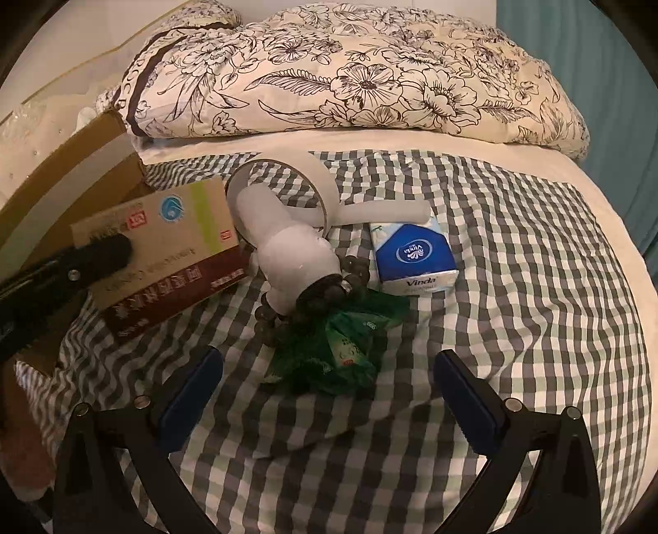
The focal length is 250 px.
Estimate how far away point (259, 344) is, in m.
0.153
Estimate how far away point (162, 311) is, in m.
0.132
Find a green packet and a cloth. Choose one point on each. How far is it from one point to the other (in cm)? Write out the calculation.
Green packet: pixel (332, 358), depth ≈ 11.5 cm
Cloth: pixel (540, 314), depth ≈ 13.5 cm
Difference across the image ≈ 15.1 cm
Depth difference = 13.5 - 11.5 = 2.0 cm
Total distance = √(difference across the image² + depth difference²) = √(15.1² + 2.0²) = 15.2 cm
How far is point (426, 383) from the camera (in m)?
0.122
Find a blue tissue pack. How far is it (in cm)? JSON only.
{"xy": [414, 258], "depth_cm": 15.7}
